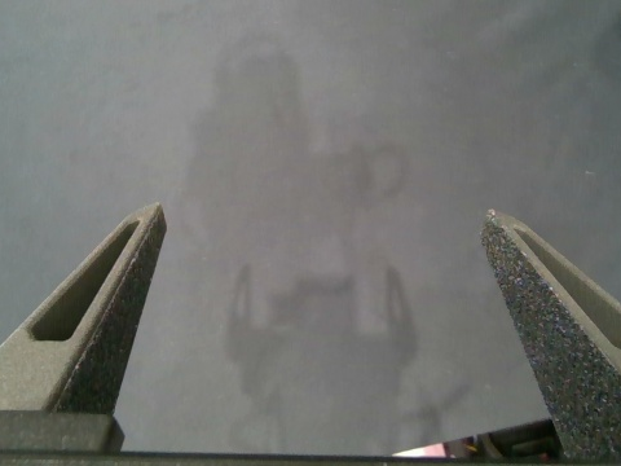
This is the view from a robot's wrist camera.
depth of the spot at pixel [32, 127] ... 31 cm
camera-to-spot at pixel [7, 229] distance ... 30 cm
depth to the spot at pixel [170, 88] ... 31 cm
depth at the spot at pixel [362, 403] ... 30 cm
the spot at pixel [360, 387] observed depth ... 30 cm
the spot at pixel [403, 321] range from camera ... 30 cm
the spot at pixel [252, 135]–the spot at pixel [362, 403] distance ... 21 cm
